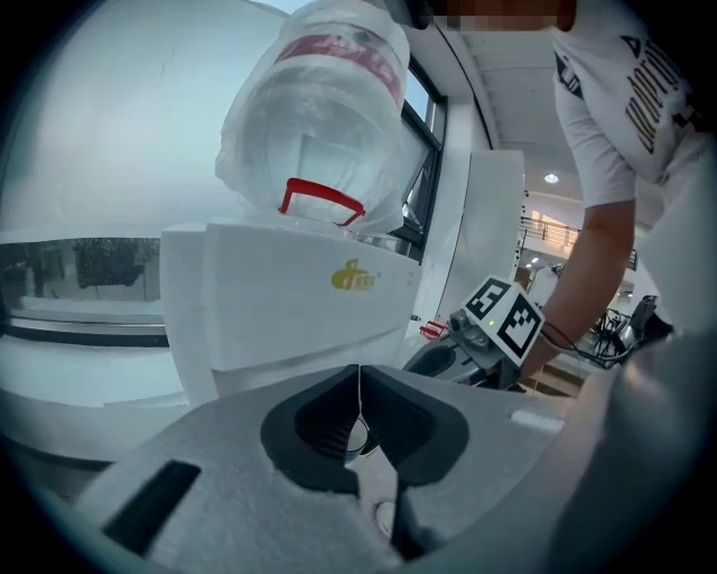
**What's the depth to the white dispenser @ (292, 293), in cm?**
Estimated at 12.0 centimeters.

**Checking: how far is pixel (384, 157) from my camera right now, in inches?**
8.3 inches, roughly.

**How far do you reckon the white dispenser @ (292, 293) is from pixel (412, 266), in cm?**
Roughly 17.0 centimeters.

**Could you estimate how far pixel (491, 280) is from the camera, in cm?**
Looks like 17.9 centimeters.

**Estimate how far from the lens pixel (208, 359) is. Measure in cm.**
About 8.9 centimeters.

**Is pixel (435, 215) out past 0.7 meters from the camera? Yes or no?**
Yes.

